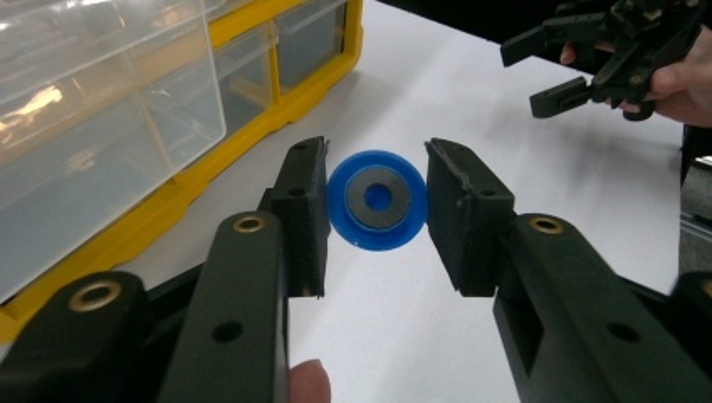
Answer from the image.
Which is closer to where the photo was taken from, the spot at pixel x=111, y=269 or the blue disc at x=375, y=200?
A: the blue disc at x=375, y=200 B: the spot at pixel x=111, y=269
A
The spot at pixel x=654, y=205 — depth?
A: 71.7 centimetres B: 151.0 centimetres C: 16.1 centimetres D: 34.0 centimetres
D
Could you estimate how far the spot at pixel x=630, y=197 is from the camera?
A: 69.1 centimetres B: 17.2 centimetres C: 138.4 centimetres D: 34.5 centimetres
D
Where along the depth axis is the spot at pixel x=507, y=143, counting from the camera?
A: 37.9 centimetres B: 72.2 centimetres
A
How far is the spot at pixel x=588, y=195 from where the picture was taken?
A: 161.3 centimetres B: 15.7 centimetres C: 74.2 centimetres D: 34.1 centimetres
D
